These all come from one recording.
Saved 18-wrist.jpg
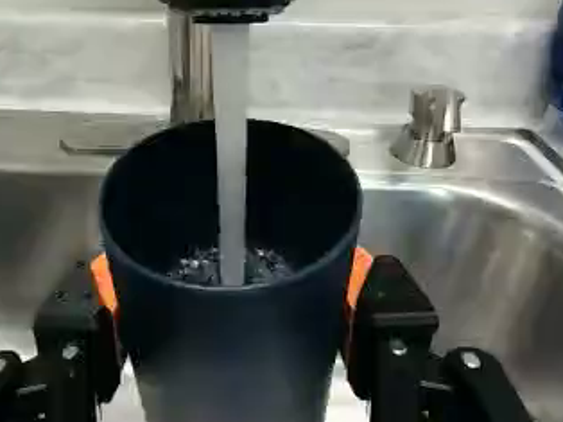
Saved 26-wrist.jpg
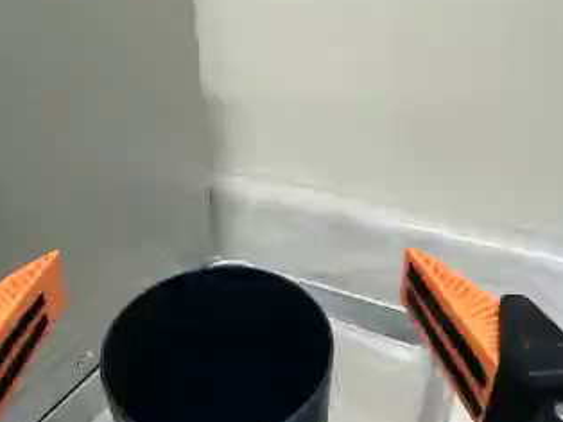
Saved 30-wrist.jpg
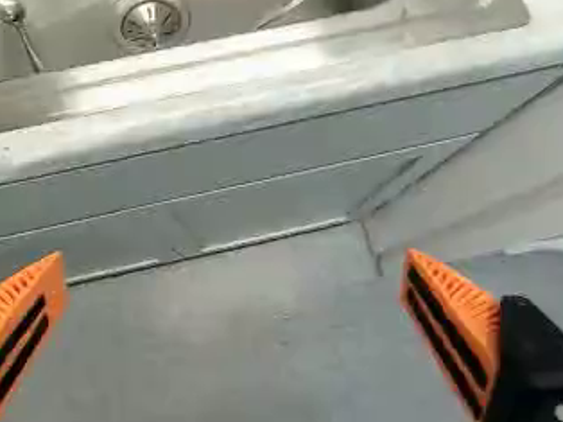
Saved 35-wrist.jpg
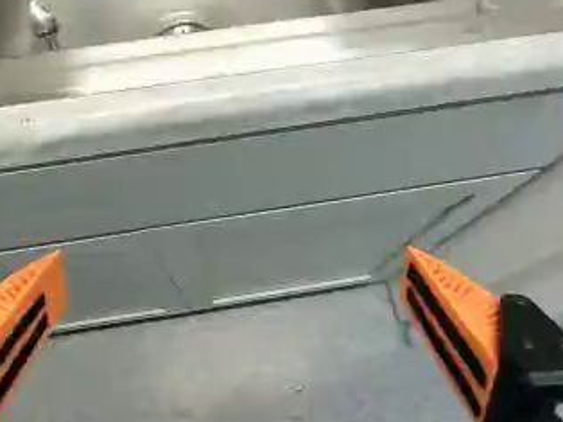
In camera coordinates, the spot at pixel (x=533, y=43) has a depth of 300 mm.
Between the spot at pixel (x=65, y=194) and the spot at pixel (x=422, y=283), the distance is 274 mm.
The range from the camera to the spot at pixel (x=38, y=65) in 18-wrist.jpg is 411 mm.
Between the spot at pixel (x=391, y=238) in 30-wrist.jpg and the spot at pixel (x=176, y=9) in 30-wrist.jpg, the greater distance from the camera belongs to the spot at pixel (x=391, y=238) in 30-wrist.jpg.
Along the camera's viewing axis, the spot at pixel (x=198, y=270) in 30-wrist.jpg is 1159 mm out.
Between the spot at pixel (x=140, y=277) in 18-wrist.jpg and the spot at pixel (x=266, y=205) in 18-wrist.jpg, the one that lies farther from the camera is the spot at pixel (x=266, y=205) in 18-wrist.jpg.
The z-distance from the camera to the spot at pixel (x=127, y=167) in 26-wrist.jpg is 315 mm.
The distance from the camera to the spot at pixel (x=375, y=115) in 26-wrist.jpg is 391 mm.
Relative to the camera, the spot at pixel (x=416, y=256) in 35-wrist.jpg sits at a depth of 179 mm.
